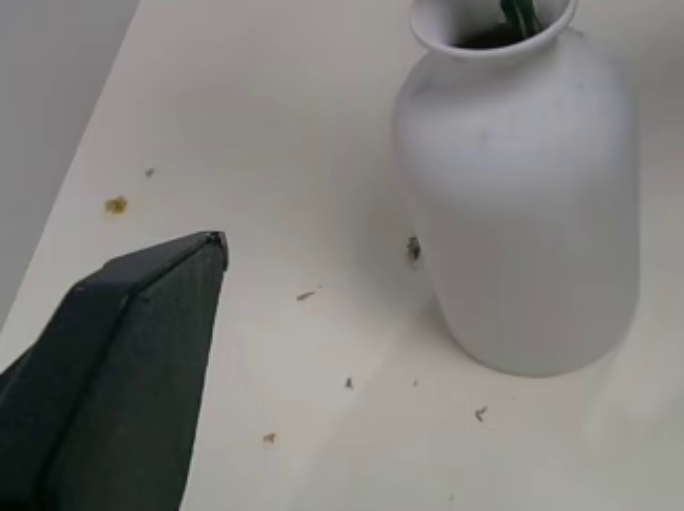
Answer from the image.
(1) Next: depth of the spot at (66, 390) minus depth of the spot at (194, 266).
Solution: -2.6 cm
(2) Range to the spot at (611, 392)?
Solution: 27.4 cm
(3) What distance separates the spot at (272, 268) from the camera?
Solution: 34.8 cm
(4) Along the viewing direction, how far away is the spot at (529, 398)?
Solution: 28.1 cm
